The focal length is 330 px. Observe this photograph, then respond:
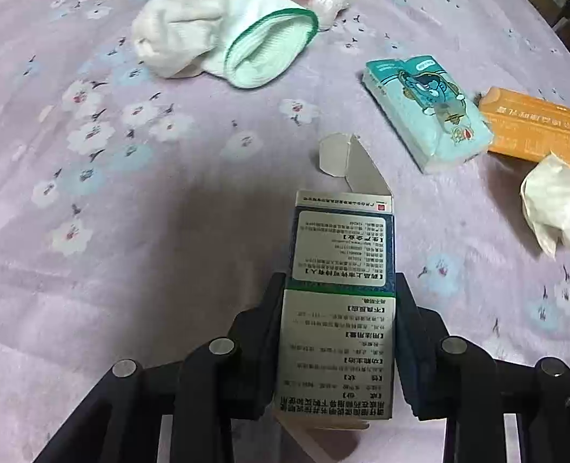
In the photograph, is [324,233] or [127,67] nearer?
[324,233]

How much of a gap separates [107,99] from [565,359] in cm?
30.0

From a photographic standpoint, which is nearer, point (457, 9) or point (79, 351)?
point (79, 351)

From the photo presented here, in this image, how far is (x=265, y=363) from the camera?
0.082 metres

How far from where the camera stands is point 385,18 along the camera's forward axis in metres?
0.232

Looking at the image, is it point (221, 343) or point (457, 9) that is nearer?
point (221, 343)

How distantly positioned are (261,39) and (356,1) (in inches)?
5.91

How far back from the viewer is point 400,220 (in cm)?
15.3

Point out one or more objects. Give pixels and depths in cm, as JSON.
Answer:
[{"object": "empty medicine carton", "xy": [340, 269], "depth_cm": 10.2}]

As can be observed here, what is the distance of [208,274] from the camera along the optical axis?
0.435 feet

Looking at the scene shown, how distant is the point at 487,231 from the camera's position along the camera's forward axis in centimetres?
15.6

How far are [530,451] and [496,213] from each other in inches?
5.81

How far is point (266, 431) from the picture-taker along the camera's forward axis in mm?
110

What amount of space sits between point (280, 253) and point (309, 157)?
53 mm

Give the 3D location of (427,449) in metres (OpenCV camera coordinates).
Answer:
(0.055, 0.094, 0.109)

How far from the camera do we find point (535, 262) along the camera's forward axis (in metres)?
0.151

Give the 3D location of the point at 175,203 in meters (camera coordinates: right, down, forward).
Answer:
(-0.049, -0.012, 0.143)

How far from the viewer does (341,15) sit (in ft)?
0.734
